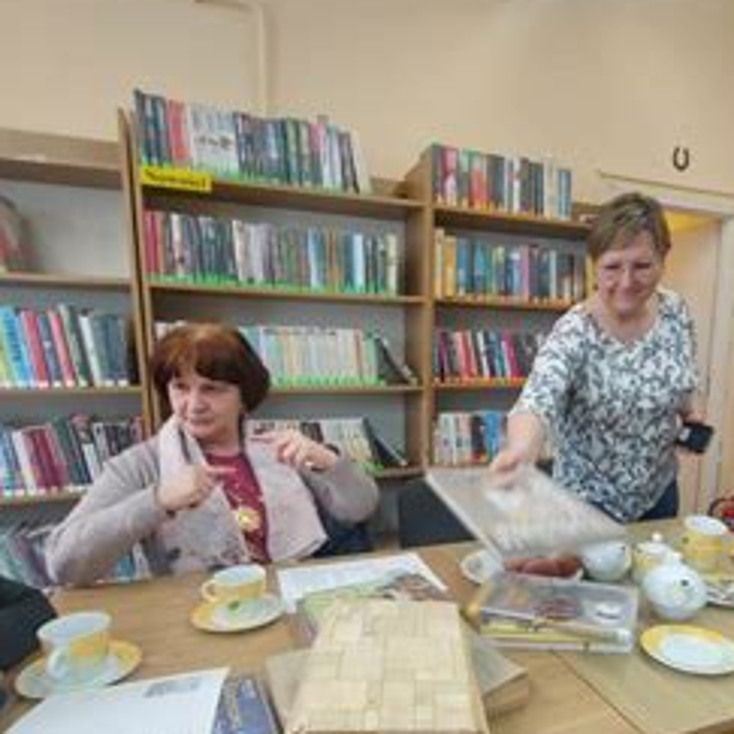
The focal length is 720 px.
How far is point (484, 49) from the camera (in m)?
2.296
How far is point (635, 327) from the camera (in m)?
1.494
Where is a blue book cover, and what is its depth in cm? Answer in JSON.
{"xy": [240, 723], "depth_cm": 70.0}
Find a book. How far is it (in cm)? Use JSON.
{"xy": [524, 511], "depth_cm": 97.6}
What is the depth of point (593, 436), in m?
1.543
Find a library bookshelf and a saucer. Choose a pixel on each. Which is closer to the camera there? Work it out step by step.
Library bookshelf: at (291, 291), depth: about 198.2 cm
Saucer: at (104, 678), depth: about 80.2 cm
Compare the depths: 80.2 < 198.2
Closer to the camera: saucer
